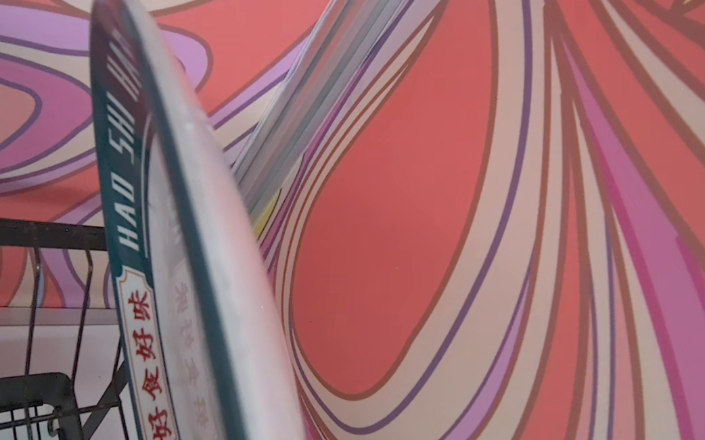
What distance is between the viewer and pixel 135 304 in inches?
6.38

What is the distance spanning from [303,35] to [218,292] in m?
0.360

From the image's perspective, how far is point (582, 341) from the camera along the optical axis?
240mm

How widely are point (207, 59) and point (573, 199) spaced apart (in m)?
0.282

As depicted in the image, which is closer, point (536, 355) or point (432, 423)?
point (536, 355)

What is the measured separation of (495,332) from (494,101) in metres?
0.132

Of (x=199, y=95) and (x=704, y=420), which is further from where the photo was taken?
(x=199, y=95)

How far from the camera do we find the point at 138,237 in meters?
0.149

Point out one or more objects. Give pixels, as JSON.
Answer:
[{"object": "lettered plate", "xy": [195, 297]}]

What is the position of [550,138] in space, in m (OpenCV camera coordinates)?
(0.107, -0.040, 0.270)

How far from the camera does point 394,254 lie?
335 mm

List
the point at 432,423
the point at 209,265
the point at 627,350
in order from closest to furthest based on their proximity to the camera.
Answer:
the point at 209,265 < the point at 627,350 < the point at 432,423

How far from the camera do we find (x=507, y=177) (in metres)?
0.285

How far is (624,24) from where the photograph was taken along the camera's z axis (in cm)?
25.5

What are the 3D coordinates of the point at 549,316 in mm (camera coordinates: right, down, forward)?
(104, 50, 254)

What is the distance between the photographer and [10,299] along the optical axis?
42.1 centimetres

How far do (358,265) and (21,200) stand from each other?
0.294m

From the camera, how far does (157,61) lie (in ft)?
0.260
